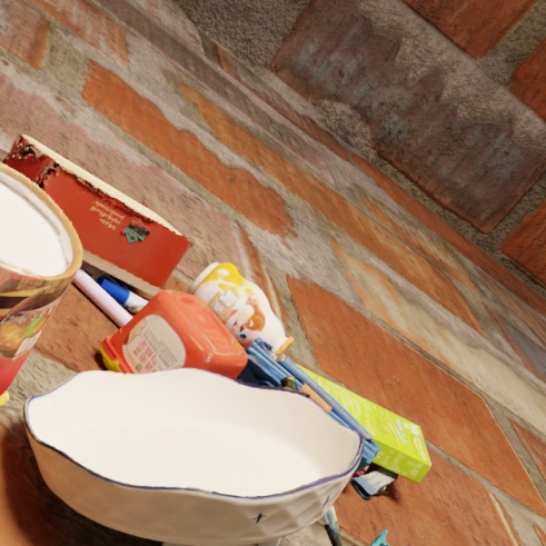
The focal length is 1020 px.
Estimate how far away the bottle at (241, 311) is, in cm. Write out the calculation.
Endpoints: (203, 269), (286, 351)
Real size ≈ 11.2 cm
Apparent size = √((286 − 203)² + (351 − 269)²) = 117 px
Depth = focal length × real size / apparent size = 1020 × 11.2 / 117 = 97.6 cm
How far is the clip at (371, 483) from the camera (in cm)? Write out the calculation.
Endpoints: (354, 488), (396, 474)
Real size ≈ 4.1 cm
Apparent size = √((396 − 354)² + (488 − 474)²) = 44 px
Depth = focal length × real size / apparent size = 1020 × 4.1 / 44 = 95.0 cm
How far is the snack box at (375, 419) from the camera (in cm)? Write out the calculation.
Endpoints: (300, 365), (425, 475)
Real size ≈ 15.9 cm
Apparent size = √((425 − 300)² + (475 − 365)²) = 167 px
Depth = focal length × real size / apparent size = 1020 × 15.9 / 167 = 97.1 cm
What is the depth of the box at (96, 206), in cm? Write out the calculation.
Endpoints: (3, 159), (177, 264)
Real size ≈ 17.7 cm
Apparent size = √((177 − 3)² + (264 − 159)²) = 203 px
Depth = focal length × real size / apparent size = 1020 × 17.7 / 203 = 88.9 cm
